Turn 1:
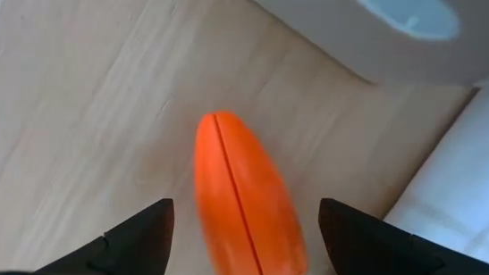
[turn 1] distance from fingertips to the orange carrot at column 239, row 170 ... 1.9 cm
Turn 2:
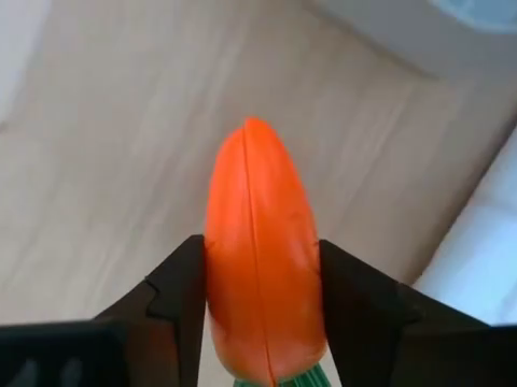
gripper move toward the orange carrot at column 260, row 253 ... left by 0.4 cm, up by 1.0 cm, back by 1.5 cm
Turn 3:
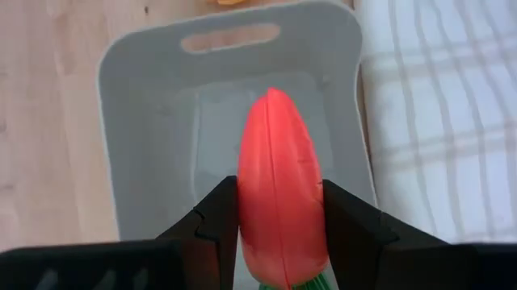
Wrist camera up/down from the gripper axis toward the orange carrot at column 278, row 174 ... up
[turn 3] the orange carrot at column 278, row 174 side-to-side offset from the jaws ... left by 0.4 cm
